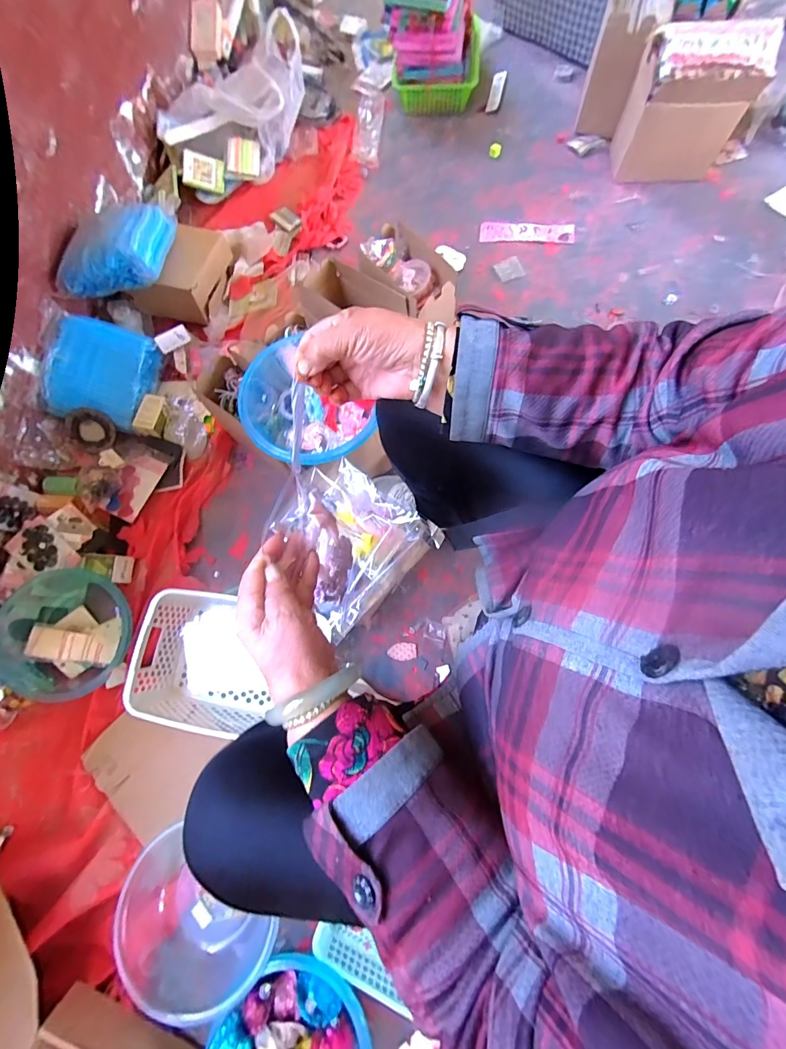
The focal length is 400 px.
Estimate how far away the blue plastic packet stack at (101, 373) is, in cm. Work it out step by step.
Endpoints: (43, 357), (158, 386)
True size: about 25.6 cm
Size in the image = sqrt((158 - 43)^2 + (386 - 357)^2) = 119 px
Depth = focal length * true size / size in the image = 400 * 25.6 / 119 = 86.1 cm
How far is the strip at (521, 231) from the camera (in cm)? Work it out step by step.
Endpoints: (478, 232), (575, 233)
True size: about 24.7 cm
Size in the image = sqrt((575 - 478)^2 + (233 - 232)^2) = 97 px
Depth = focal length * true size / size in the image = 400 * 24.7 / 97 = 101.9 cm
